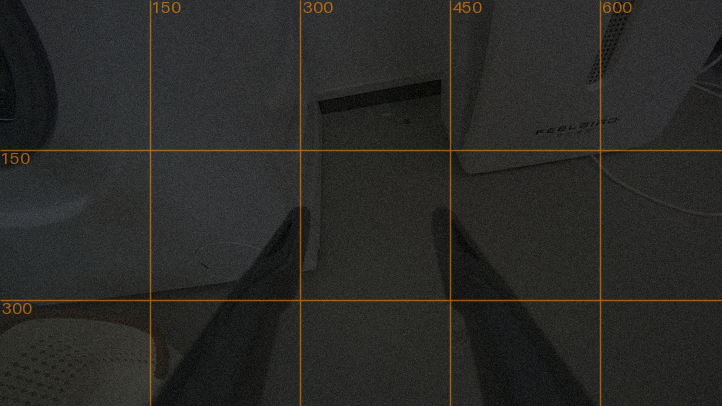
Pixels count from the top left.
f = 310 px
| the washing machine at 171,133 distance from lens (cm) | 29.9 |
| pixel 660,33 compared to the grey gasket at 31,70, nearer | grey gasket at 31,70 |
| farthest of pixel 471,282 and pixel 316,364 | pixel 316,364 |
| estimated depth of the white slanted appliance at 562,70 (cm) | 44.1 |
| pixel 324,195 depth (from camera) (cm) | 68.0 |
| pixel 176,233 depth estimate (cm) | 41.5 |
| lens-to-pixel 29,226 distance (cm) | 38.6 |
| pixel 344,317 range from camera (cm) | 49.0 |
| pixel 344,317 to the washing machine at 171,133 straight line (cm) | 34.9 |
